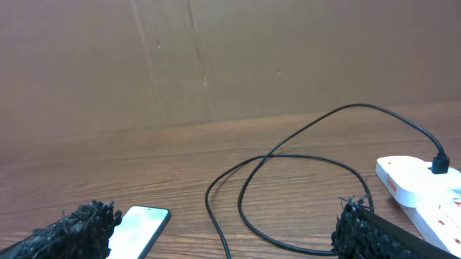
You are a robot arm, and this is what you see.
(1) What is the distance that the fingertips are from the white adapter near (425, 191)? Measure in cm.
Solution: 27.5
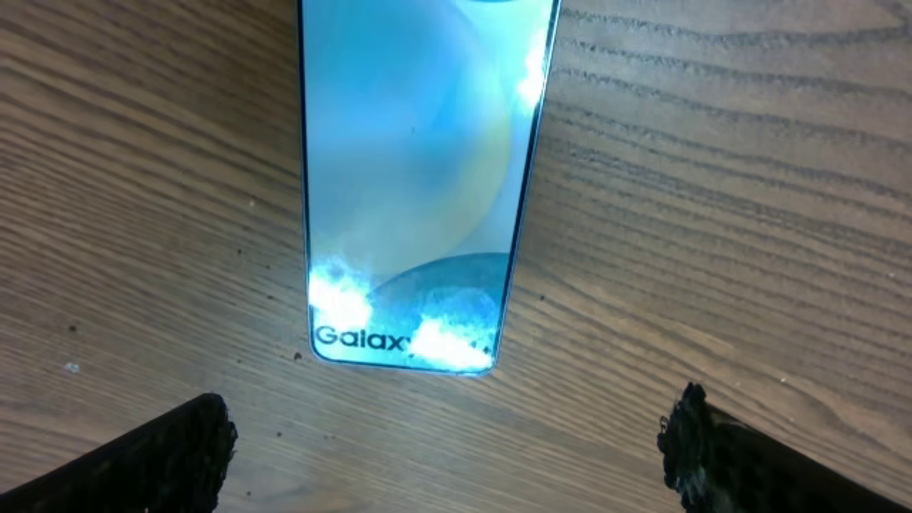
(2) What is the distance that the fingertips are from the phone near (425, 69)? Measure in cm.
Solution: 9.9
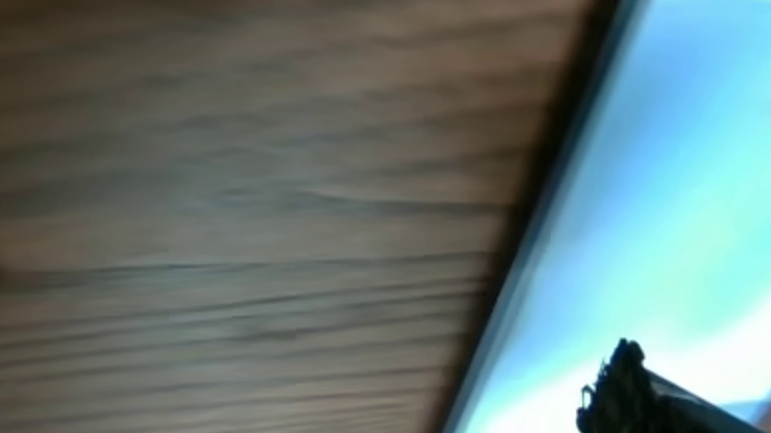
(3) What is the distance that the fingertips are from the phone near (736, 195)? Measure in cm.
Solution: 8.2
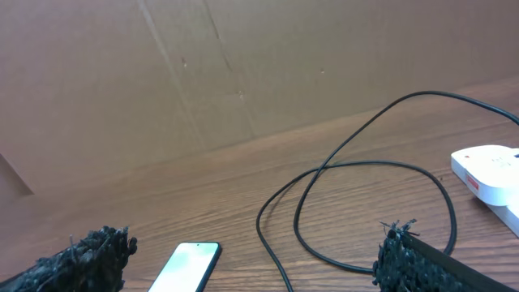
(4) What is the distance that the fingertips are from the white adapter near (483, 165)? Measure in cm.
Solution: 28.7
